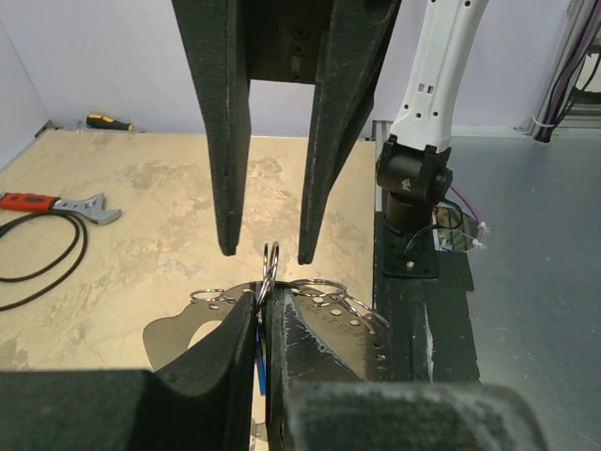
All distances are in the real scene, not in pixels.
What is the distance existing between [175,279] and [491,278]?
1.362 feet

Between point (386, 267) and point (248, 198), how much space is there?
258mm

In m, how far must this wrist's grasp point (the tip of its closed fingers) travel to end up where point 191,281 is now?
0.421

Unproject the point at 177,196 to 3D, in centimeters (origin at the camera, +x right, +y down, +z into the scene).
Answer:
(-20.8, -4.8, 67.8)

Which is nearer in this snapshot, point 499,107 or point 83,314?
point 83,314

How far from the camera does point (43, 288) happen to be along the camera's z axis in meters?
0.540

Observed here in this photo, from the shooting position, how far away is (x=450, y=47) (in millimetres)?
437

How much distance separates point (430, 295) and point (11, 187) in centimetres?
74.0

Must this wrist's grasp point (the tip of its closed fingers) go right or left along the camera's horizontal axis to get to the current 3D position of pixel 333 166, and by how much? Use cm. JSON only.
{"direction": "right", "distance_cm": 2.2}

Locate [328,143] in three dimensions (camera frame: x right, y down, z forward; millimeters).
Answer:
(8, -24, 119)

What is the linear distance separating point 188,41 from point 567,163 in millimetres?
753

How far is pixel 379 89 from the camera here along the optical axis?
761mm

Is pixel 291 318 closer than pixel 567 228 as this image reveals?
Yes

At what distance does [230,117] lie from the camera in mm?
117

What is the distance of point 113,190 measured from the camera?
2.289ft

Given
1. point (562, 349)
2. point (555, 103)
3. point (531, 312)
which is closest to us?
point (562, 349)

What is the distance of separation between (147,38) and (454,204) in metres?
0.629

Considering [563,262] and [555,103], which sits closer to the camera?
[563,262]

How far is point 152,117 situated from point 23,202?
1.067ft

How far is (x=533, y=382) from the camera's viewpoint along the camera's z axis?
417 mm

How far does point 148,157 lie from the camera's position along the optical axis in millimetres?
771

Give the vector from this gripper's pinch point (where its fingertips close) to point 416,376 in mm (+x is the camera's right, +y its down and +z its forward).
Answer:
(135, 135, 281)

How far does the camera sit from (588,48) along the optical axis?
2.067 ft

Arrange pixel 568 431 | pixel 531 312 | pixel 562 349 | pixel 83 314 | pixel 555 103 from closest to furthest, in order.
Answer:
pixel 568 431
pixel 562 349
pixel 531 312
pixel 83 314
pixel 555 103

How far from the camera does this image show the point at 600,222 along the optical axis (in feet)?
1.905

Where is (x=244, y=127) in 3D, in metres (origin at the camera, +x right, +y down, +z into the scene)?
(-0.019, -0.033, 0.134)

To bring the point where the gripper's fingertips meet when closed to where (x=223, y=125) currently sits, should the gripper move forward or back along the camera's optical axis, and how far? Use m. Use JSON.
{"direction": "back", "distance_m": 0.031}
